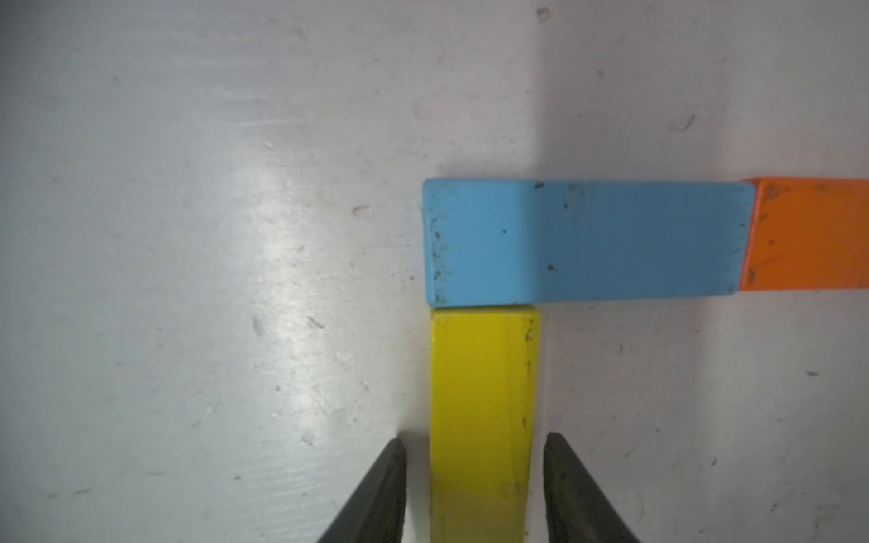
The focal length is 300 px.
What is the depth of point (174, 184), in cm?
7.6
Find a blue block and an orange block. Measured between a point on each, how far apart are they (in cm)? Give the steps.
Blue block: at (583, 240), depth ~ 7.6 cm
Orange block: at (809, 235), depth ~ 8.3 cm
Difference in the image plane ~ 6.4 cm
Depth difference = 8.3 - 7.6 = 0.7 cm
Distance = sqrt(difference in the image plane**2 + depth difference**2) = sqrt(6.4**2 + 0.7**2) = 6.4 cm
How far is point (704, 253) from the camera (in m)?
0.08
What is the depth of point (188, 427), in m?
0.09
